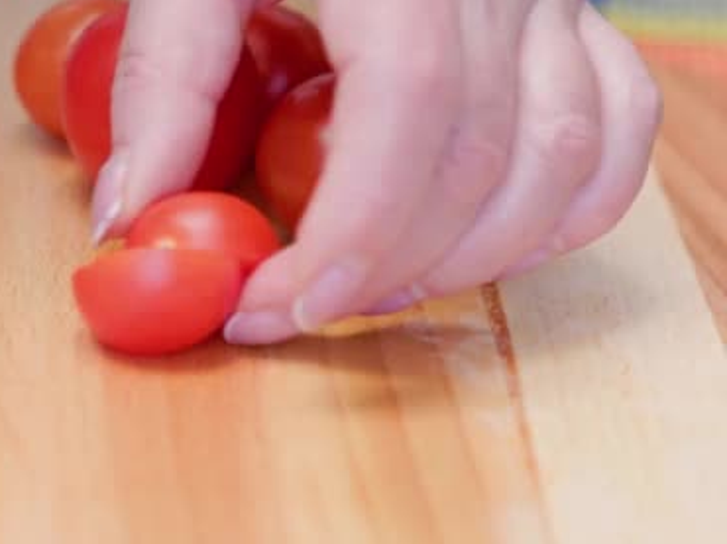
Q1. How far is the red cherry tomato seen at (99, 99) from me, looking through this camera (cm)?
A1. 44.9cm

Q2. Give me the depth of pixel (503, 38). In cm, please.
A2. 40.2cm

Q3. Tell me the distance between pixel (44, 275) and the red cherry tomato seen at (99, 99). In cm, please.
A3. 3.4cm

Q4. How much distance separates the camera from pixel (448, 246) (cm)?
A4. 40.2cm

Q5. What is the distance between pixel (503, 38) and pixel (448, 246), measured point to point (cm)?
A5. 3.6cm

Q6. What depth does the camera see pixel (44, 275) at (cm)?
A6. 44.3cm

Q7. Does pixel (564, 289) sit beyond the 20cm mark from the camera?
A7. yes

